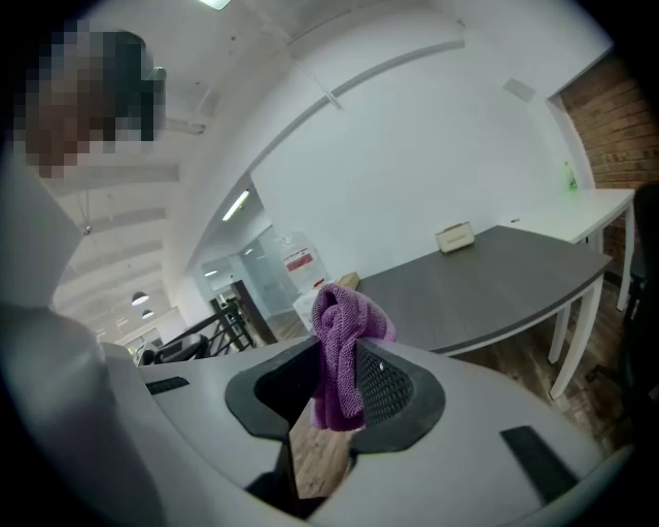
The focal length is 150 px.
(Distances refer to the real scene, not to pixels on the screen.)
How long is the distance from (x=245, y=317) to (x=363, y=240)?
2076mm

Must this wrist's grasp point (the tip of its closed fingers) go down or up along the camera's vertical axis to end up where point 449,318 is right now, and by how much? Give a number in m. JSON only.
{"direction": "down", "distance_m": 0.115}

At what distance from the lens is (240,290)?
79.28 inches

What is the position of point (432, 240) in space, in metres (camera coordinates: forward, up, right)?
(0.935, 0.140, 0.645)

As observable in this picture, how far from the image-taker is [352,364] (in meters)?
0.095

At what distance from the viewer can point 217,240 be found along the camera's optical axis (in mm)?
3667

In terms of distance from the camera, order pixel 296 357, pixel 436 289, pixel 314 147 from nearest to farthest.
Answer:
pixel 296 357
pixel 436 289
pixel 314 147

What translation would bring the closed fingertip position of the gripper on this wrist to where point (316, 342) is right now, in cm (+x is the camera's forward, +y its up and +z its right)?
(-1.1, -0.1, -0.6)

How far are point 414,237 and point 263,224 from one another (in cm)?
352.5

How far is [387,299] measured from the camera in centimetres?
70.3

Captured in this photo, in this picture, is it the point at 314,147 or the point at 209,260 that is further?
the point at 209,260

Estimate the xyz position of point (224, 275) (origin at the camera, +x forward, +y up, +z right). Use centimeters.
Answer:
(392.5, -40.8, -322.4)

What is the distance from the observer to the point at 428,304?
50.1 centimetres

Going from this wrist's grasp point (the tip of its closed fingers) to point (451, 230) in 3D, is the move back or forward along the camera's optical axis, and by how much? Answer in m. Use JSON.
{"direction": "forward", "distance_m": 0.628}

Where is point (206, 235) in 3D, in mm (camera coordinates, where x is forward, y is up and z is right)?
(2009, 412, -2045)

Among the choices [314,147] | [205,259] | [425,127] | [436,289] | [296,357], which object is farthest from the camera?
[205,259]

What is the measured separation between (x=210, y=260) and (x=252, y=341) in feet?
10.004

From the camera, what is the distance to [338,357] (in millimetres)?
96

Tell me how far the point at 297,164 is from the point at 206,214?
5.258 feet

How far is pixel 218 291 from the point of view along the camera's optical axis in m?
3.626

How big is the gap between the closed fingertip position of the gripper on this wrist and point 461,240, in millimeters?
951

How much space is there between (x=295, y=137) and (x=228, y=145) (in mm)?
961

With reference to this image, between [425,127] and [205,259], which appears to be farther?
[205,259]

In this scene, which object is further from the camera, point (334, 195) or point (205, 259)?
point (205, 259)

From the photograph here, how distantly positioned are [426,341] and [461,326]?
4.02 inches

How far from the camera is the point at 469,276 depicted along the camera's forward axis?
50.0cm

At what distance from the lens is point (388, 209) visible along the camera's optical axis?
0.993 metres
